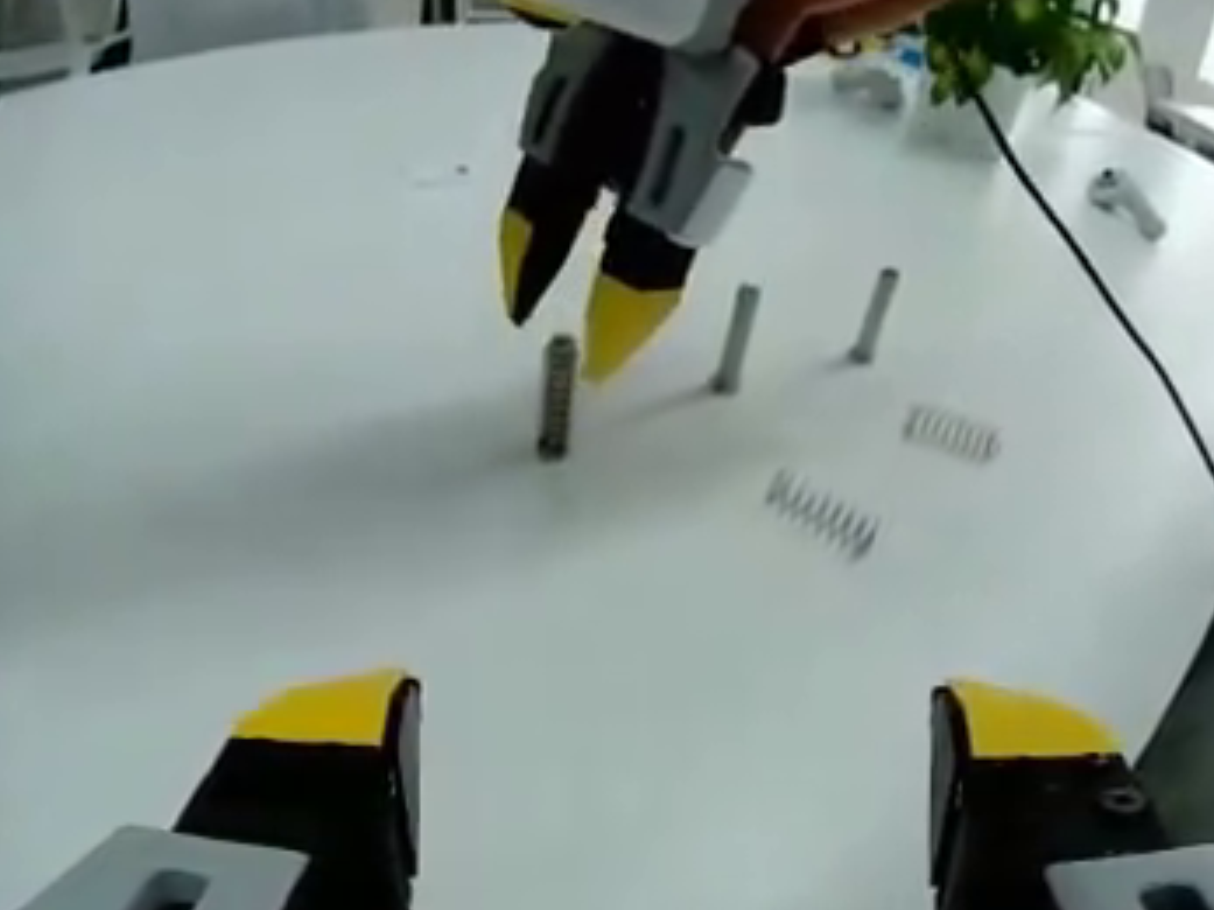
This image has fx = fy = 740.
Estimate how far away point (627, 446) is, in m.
0.339
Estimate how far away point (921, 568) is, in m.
0.302
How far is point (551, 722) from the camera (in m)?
0.219
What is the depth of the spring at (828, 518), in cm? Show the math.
Physical span: about 5.3 cm
Edge pixels: (771, 489), (873, 542)
Apparent span = sqrt((873 - 771)^2 + (542 - 489)^2) = 115 px
Distance from the camera = focal length * physical span / apparent span = 740 * 5.3 / 115 = 34.1 cm
